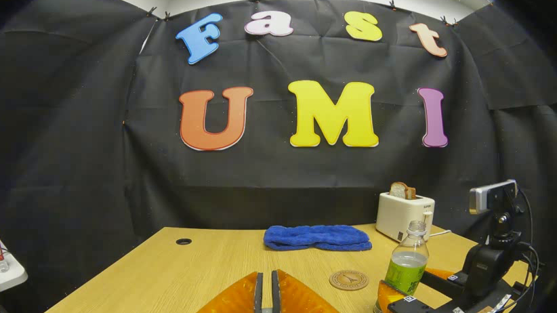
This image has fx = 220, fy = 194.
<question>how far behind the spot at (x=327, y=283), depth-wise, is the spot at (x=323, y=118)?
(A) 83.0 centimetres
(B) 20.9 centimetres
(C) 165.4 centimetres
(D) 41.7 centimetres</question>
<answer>(D)</answer>
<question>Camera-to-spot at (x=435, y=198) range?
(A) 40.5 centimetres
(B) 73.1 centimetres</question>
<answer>(B)</answer>
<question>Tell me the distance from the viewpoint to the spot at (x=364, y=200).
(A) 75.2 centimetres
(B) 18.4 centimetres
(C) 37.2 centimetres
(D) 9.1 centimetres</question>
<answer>(A)</answer>
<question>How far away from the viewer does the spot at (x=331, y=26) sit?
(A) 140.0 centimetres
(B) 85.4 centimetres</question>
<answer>(B)</answer>
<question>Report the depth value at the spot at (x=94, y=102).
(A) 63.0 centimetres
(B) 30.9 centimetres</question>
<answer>(A)</answer>
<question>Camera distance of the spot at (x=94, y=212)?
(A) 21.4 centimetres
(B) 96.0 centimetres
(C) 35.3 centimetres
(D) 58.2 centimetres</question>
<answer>(D)</answer>
